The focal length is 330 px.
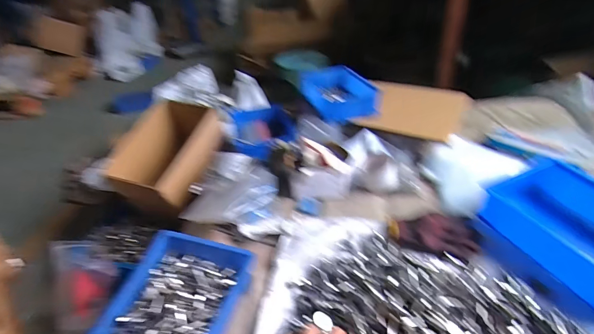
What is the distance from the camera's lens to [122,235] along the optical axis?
3.435 feet

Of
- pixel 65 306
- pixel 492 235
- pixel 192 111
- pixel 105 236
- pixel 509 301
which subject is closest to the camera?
pixel 509 301

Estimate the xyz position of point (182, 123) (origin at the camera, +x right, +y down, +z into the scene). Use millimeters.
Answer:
(-390, -147, 1127)

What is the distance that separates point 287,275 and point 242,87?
1.067 metres

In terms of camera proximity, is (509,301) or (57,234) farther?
(57,234)

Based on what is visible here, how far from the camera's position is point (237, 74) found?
150.2 cm

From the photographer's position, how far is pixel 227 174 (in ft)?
2.743

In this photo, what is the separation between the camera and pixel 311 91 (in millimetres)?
1081

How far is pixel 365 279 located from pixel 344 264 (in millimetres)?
55

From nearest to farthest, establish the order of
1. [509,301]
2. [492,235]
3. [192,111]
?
[509,301]
[492,235]
[192,111]

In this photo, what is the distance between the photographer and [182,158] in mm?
935

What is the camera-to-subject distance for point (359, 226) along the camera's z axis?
27.96 inches

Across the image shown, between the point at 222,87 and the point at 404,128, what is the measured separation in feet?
6.226

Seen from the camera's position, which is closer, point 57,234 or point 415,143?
point 415,143

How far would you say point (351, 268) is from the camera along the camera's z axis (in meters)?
0.593

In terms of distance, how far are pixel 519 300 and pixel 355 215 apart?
13.92 inches

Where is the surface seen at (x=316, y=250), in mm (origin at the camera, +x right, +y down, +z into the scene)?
(39, 167, 670)

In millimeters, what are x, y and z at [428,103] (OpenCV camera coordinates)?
(446, -214, 1127)

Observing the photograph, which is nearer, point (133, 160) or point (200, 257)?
point (200, 257)

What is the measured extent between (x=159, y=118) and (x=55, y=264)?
1.665ft

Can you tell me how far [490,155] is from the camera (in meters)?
0.817

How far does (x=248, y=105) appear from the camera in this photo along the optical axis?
1.522m

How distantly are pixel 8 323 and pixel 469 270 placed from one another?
1.018 metres
